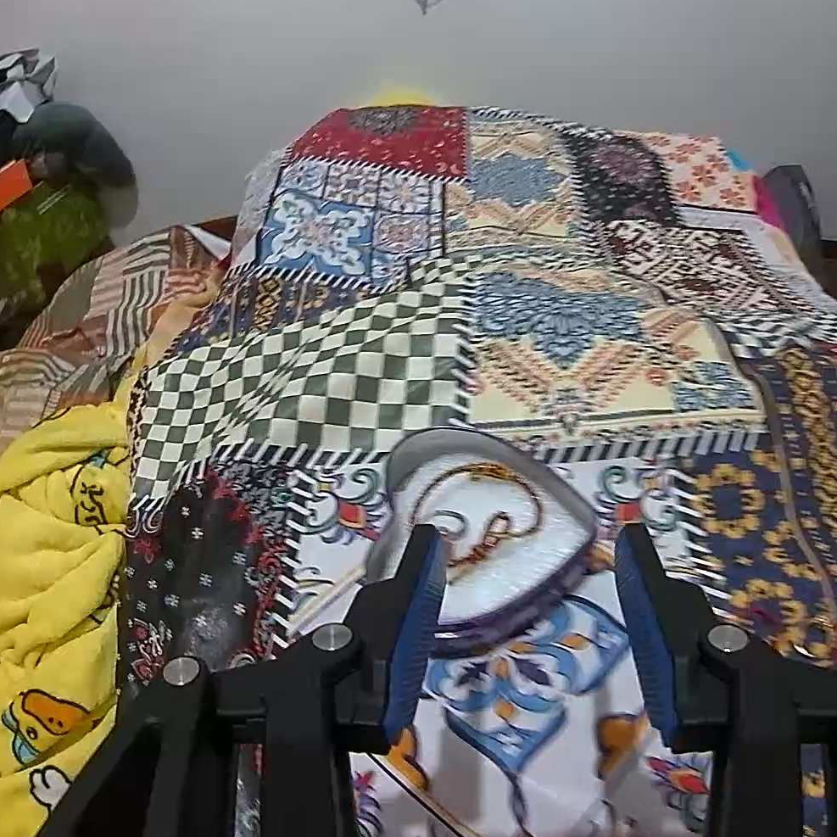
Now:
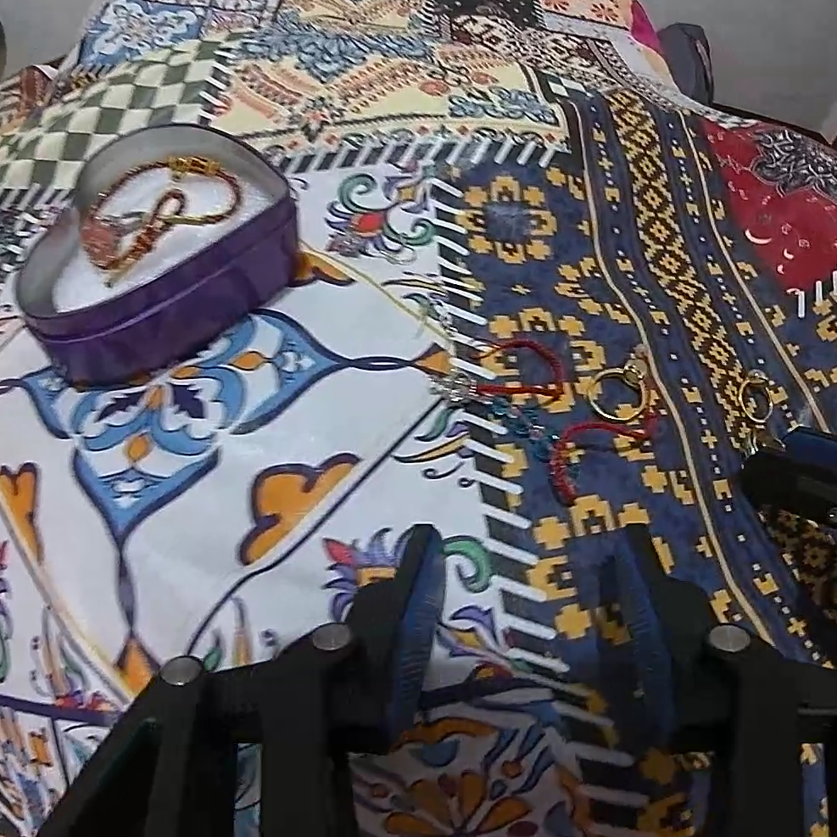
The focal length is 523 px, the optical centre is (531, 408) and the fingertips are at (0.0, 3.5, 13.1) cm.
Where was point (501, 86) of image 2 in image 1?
[702, 360]
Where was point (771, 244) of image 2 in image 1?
out of view
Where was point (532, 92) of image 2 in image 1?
[723, 361]
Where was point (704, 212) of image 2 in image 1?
out of view
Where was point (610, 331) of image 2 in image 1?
[805, 588]
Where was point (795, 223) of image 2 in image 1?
out of view
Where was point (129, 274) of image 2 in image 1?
[472, 577]
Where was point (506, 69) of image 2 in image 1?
[698, 334]
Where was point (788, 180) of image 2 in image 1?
out of view
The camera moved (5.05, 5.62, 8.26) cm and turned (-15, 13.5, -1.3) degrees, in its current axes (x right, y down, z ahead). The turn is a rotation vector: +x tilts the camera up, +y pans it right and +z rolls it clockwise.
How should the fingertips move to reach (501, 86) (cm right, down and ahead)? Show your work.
In image 1: (702, 360)
Lens distortion: too large to triangulate
Estimated depth ≈ 23.9 cm
Right of the camera ≈ -1.6 cm
Down from the camera ≈ -17.1 cm
From the fingertips = (right, down, depth) - fingertips = (-1.6, -17.1, 23.9) - (0.0, 3.5, 13.1) = (-1.6, -20.6, 10.8) cm
Would the fingertips close on that exact spot? no
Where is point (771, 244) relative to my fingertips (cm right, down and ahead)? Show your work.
In image 1: out of view, so can't triangulate
Estimated depth ≈ 23.8 cm
Right of the camera ≈ 12.2 cm
Down from the camera ≈ -8.4 cm
From the fingertips = (right, down, depth) - fingertips = (12.2, -8.4, 23.8) - (0.0, 3.5, 13.1) = (12.2, -11.9, 10.7) cm
Would the fingertips close on that exact spot? no
